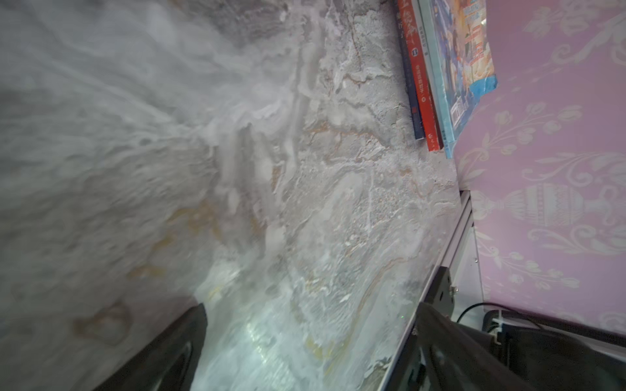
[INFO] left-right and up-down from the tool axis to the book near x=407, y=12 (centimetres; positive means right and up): (9.6, 13.8)
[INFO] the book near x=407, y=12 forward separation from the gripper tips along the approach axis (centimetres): 20.5
